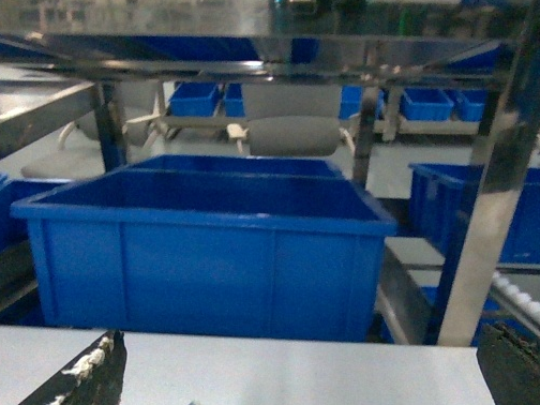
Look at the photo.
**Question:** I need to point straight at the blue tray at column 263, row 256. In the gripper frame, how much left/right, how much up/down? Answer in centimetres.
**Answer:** 1.5 centimetres to the left and 20.8 centimetres down.

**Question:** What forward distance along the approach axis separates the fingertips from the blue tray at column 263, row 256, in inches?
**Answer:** Roughly 14.5 inches.

